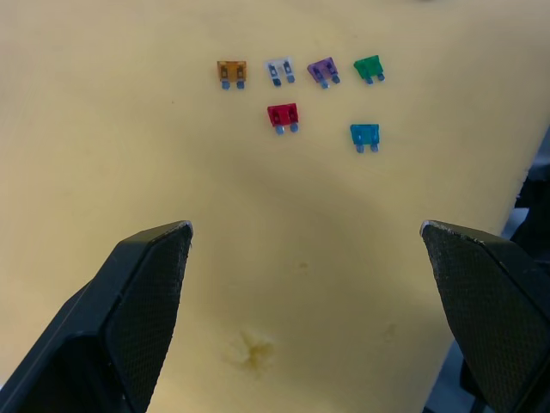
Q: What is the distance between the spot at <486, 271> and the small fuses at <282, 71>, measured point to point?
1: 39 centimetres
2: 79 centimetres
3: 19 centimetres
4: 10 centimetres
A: 3
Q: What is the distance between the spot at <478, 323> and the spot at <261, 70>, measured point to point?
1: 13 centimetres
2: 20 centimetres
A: 2
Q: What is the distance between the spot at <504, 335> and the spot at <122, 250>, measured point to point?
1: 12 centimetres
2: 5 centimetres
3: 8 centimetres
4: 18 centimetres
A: 3
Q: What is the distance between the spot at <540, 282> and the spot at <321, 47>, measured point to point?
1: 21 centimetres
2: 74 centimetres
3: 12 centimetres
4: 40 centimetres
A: 1
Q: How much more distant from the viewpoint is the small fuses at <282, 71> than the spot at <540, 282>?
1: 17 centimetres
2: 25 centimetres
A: 1
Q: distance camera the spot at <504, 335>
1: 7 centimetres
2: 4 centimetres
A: 1
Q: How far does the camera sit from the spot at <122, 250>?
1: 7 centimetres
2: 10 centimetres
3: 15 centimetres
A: 1
